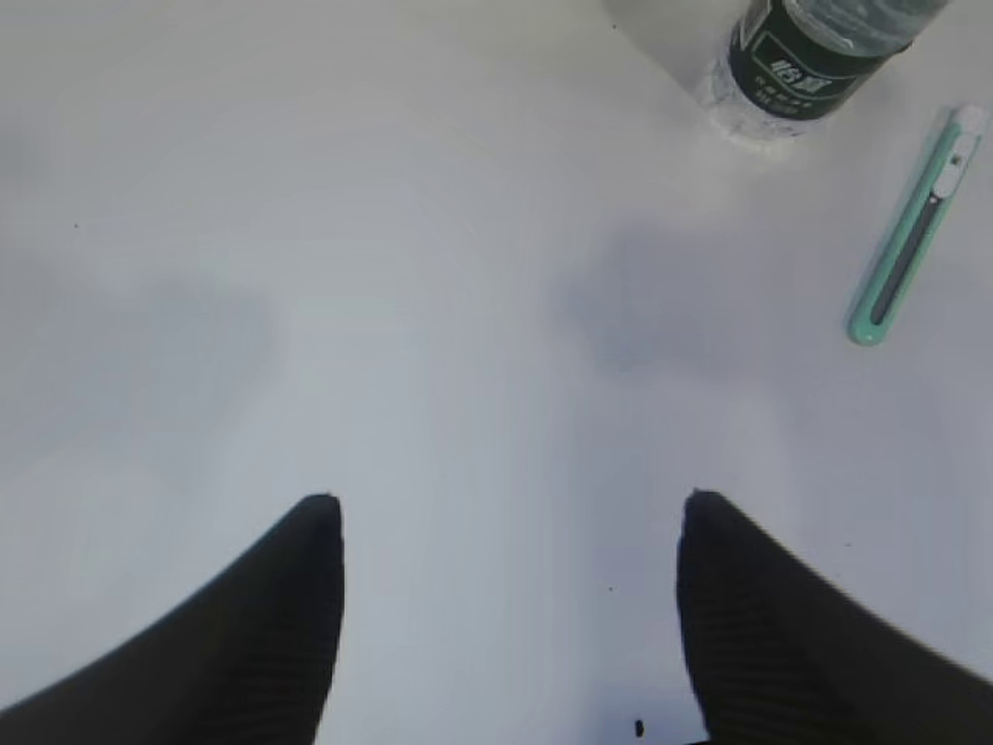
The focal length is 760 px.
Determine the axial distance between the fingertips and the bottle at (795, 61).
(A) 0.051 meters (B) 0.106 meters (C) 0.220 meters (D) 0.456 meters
(C) 0.220 meters
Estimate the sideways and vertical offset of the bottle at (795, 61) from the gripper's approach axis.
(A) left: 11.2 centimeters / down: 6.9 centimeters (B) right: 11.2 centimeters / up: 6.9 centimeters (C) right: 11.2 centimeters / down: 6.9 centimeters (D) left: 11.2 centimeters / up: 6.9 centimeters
(B) right: 11.2 centimeters / up: 6.9 centimeters
